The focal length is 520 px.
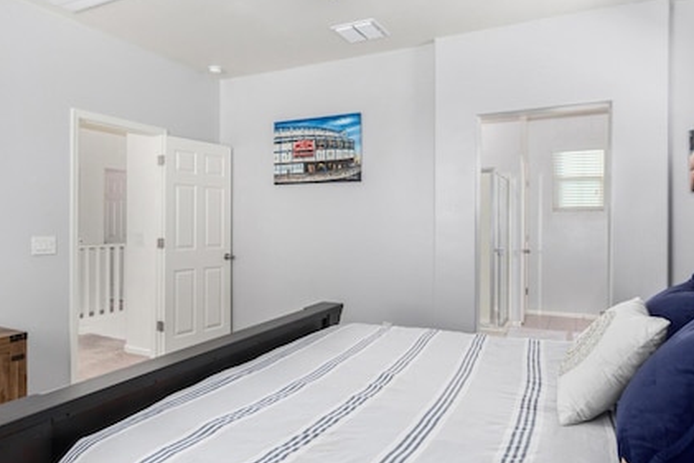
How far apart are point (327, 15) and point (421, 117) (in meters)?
1.19

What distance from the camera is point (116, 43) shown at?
12.9 ft

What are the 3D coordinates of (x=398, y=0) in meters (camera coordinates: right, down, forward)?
(0.32, -1.49, 3.35)

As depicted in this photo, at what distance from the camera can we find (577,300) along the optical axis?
6.51 meters

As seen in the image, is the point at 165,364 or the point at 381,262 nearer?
the point at 165,364

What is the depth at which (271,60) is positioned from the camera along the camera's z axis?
452 centimetres

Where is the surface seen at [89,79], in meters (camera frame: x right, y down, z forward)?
(-1.92, -1.13, 3.74)

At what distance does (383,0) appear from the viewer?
3354 millimetres

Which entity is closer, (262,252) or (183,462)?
(183,462)

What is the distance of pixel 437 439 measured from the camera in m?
1.37

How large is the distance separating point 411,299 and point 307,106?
196 centimetres

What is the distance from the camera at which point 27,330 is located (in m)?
3.35

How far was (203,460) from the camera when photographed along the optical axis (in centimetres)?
117

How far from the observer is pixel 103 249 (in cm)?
574

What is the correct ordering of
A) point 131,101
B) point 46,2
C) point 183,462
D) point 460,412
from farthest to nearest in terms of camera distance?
point 131,101, point 46,2, point 460,412, point 183,462

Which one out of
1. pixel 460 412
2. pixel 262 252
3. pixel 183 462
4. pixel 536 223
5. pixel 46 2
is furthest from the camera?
pixel 536 223

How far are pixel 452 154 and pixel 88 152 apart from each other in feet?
15.4

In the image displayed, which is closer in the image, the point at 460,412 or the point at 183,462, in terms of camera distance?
the point at 183,462

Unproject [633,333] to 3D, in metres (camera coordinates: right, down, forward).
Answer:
(0.80, 0.28, 1.51)

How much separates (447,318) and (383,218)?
994mm

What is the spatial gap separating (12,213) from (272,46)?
229 cm

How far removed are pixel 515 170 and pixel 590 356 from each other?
507 cm

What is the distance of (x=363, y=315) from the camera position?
14.8 feet
